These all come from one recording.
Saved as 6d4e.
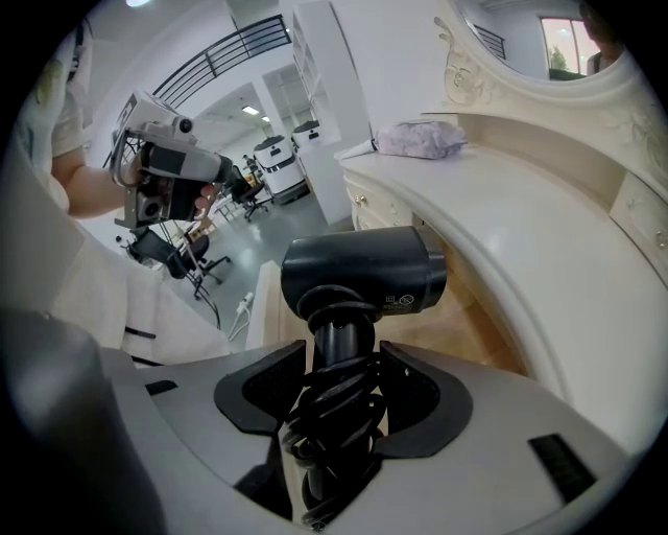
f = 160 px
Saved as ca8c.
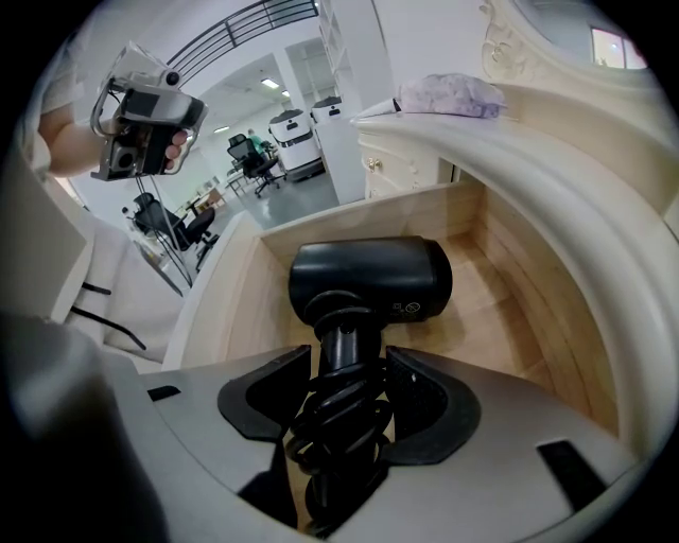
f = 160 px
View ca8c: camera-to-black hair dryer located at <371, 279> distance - 10 cm
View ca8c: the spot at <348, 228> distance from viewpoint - 16 cm
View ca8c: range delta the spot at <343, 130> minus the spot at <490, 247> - 78 cm
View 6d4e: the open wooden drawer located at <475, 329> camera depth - 16 cm
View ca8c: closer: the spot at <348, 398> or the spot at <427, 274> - The spot at <348, 398>
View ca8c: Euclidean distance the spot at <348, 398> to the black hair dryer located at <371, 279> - 7 cm
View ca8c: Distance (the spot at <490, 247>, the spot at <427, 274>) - 13 cm
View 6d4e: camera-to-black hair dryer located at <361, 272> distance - 10 cm
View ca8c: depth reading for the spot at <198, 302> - 8 cm
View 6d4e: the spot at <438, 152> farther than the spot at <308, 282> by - 9 cm
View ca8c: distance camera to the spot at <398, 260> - 10 cm
